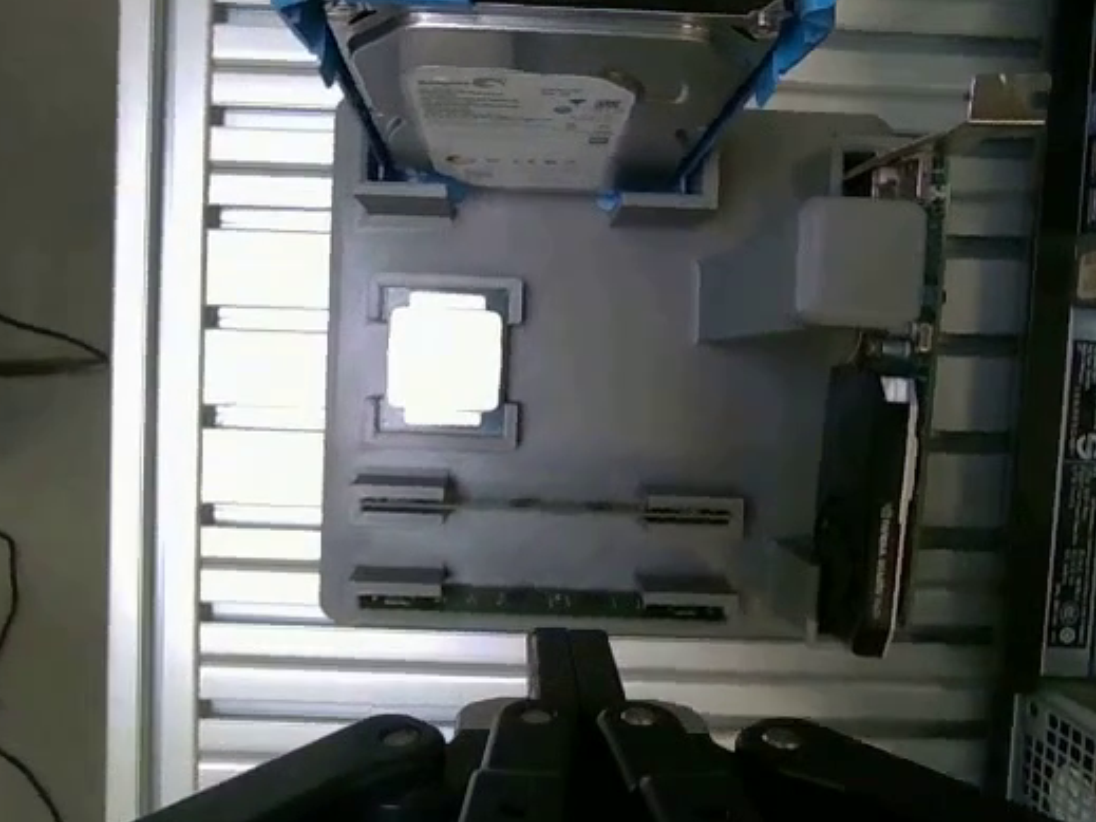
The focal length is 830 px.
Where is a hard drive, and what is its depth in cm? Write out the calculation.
Location: (541, 62)
Opposite edges: (301, 37), (784, 71)
Span in pixels = √((784 − 301)² + (71 − 37)²) = 484 px
Actual span ≈ 11.2 cm
Distance = focal length × actual span / span in pixels = 830 × 11.2 / 484 = 19.2 cm
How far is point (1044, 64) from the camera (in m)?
0.316
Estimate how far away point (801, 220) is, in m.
0.190
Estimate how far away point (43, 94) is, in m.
1.145
